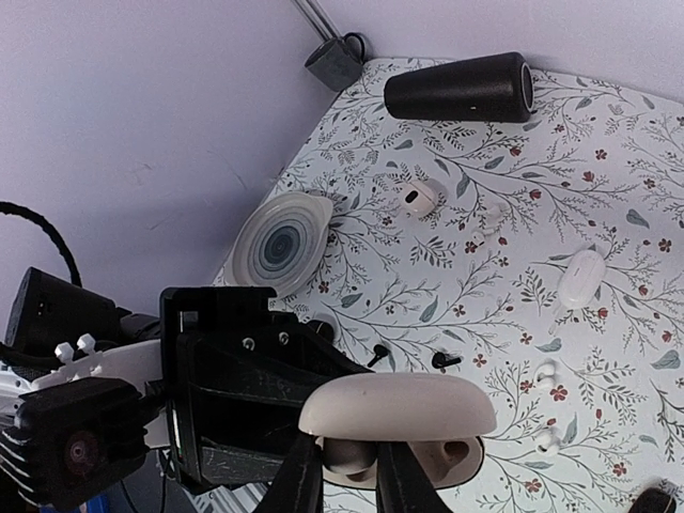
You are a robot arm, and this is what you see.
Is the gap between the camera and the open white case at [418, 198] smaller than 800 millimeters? Yes.
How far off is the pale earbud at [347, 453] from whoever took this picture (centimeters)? 7.9 centimeters.
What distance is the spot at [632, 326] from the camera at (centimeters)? 28.2 centimeters.
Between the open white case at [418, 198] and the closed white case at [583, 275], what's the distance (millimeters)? 225 millimeters.
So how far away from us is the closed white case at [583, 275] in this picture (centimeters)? 31.2 centimeters.
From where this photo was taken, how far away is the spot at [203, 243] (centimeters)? 68.1 centimeters.
